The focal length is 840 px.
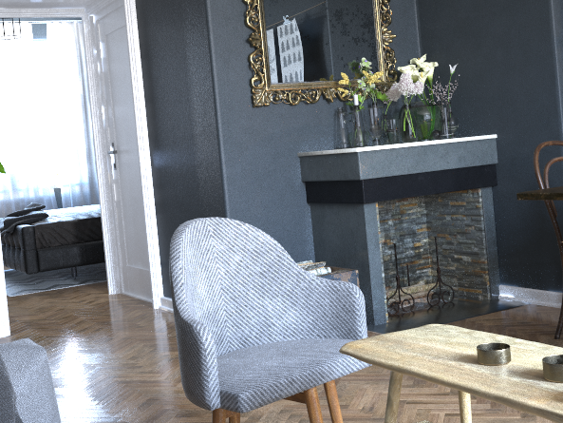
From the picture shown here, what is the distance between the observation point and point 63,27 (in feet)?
32.6

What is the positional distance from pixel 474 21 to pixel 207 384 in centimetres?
351

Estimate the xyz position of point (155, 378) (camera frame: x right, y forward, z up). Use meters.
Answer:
(-0.58, 3.92, -0.77)

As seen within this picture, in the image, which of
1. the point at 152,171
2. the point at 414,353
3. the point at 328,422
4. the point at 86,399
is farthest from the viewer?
the point at 152,171

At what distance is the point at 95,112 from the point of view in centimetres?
648

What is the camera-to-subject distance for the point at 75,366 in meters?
4.30

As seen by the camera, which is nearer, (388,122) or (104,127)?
(388,122)

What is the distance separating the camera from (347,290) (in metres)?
2.59

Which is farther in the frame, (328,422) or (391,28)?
(391,28)

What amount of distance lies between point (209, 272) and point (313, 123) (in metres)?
2.64

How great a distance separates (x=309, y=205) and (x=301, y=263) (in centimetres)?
46

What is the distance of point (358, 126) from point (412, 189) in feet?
1.79

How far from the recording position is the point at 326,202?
4.85 m

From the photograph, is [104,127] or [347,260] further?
[104,127]

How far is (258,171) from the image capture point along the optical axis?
4.87m

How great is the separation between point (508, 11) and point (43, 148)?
6.55 m

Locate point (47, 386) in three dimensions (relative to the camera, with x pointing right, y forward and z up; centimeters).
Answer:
(-54, 197, -41)

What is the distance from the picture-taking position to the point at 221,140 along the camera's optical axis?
15.6ft

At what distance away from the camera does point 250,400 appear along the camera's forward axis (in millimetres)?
2136

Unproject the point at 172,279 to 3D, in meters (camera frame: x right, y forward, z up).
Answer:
(-0.30, 2.35, -0.19)

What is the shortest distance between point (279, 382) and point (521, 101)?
3.07 meters

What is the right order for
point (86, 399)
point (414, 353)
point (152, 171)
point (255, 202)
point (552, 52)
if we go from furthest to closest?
point (152, 171) → point (255, 202) → point (552, 52) → point (86, 399) → point (414, 353)

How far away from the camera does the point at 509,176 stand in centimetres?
491
